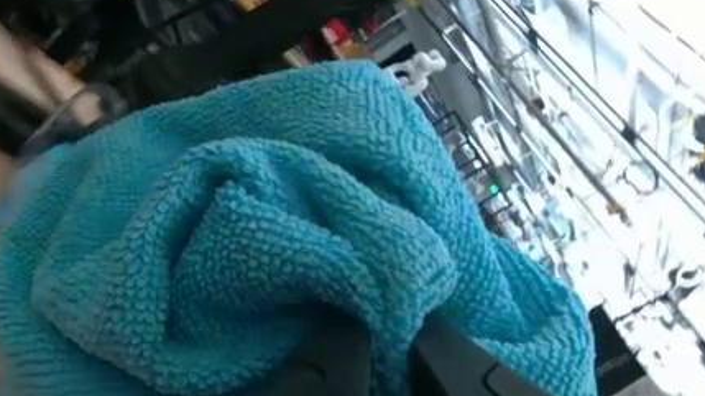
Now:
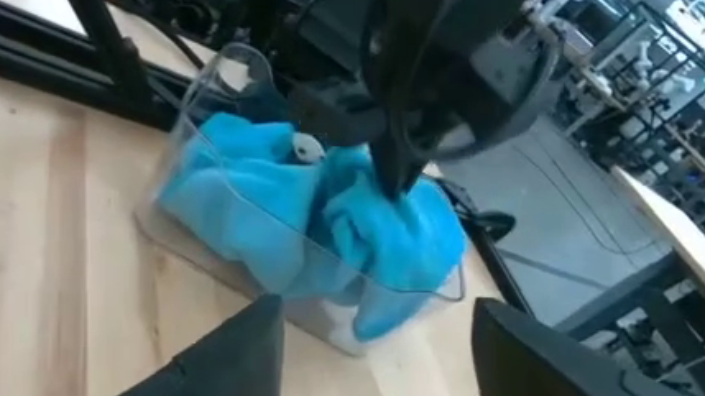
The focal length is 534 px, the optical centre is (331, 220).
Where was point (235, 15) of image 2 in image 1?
[84, 26]
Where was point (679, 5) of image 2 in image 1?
[481, 121]
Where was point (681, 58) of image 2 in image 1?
[476, 165]
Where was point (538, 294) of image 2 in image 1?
hidden
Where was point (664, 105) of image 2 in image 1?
hidden
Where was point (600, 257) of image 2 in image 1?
hidden
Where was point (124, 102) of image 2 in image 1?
out of view
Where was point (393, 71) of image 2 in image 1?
moved
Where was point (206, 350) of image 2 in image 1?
on the gripper
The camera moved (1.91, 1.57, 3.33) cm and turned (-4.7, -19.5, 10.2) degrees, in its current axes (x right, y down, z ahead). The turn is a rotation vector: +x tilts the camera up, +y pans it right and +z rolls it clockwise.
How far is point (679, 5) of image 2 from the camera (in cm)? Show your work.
Match in image 1: (481, 121)
Lens distortion: small
With the camera's turn undone = (481, 121) rotated by (4.7, 19.5, -10.2) degrees = (683, 5)
Parallax in x = 683 - 679 = 4 px, too small to triangulate
Depth by eye ≈ 437.6 cm
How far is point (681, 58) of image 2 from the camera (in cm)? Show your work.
Match in image 1: (476, 165)
Lens distortion: small
With the camera's turn undone = (476, 165) rotated by (4.7, 19.5, -10.2) degrees = (684, 59)
Parallax in x = 684 - 681 = 3 px, too small to triangulate
Depth by eye ≈ 439.5 cm
